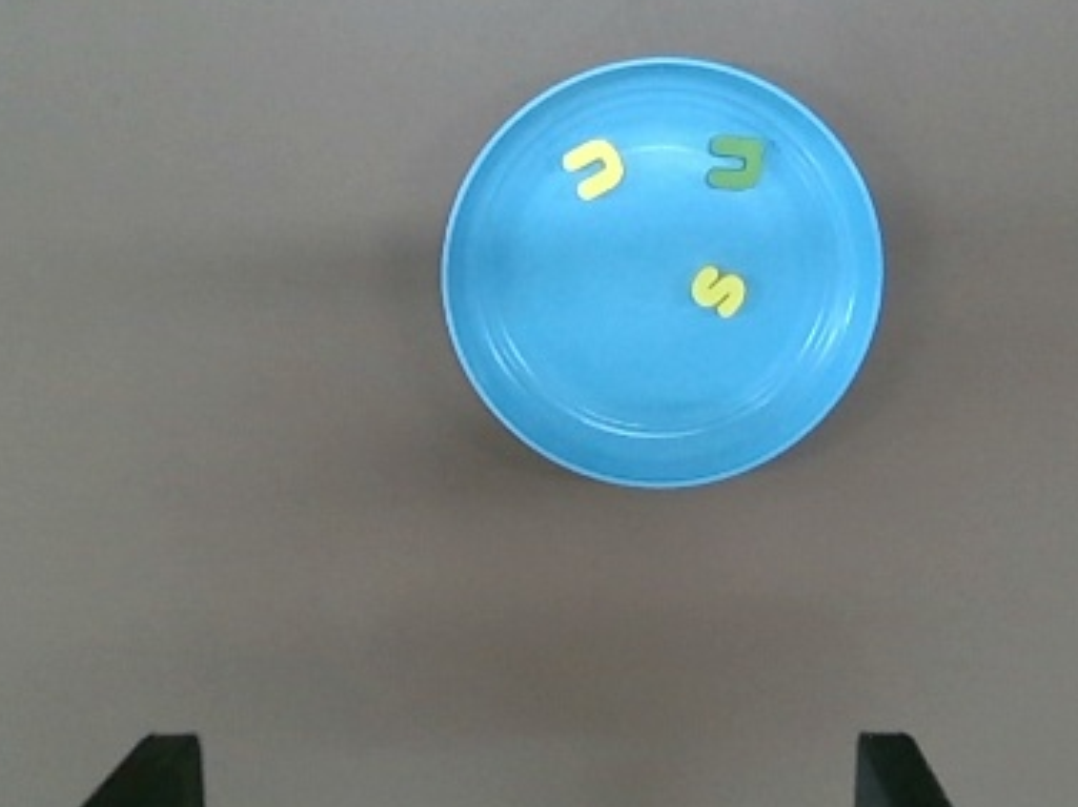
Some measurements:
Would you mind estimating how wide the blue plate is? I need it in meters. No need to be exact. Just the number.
0.20
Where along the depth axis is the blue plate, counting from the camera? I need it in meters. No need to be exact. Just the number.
0.51
